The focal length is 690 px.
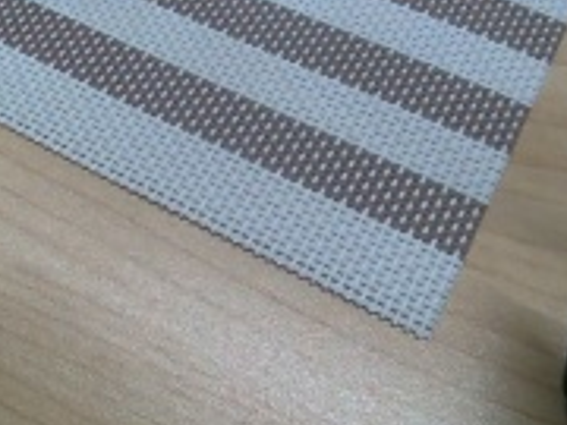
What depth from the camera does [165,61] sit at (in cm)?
12.4

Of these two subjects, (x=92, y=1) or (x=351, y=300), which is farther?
(x=92, y=1)

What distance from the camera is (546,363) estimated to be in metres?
0.105

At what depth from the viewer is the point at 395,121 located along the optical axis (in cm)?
12.3

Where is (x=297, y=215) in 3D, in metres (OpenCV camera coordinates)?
(0.002, 0.001, 0.112)

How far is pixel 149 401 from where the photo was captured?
9.4cm

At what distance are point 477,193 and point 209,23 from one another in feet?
0.187

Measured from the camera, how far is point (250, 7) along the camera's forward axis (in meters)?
0.132

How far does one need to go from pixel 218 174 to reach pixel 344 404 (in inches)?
1.64

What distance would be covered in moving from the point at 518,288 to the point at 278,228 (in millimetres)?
38

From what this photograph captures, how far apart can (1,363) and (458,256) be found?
0.071m

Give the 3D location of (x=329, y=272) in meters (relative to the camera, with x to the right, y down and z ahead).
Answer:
(0.007, 0.009, 0.107)

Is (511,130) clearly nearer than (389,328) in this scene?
No

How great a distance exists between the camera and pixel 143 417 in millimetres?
93

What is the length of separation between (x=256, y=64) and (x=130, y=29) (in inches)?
0.97

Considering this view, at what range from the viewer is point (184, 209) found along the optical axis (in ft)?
0.359

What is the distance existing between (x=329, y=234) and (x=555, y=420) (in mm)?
41

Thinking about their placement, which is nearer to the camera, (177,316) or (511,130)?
(177,316)

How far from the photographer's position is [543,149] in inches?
4.86

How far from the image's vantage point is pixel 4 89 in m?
0.117

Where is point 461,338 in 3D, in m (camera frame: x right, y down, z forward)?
(0.026, 0.019, 0.105)
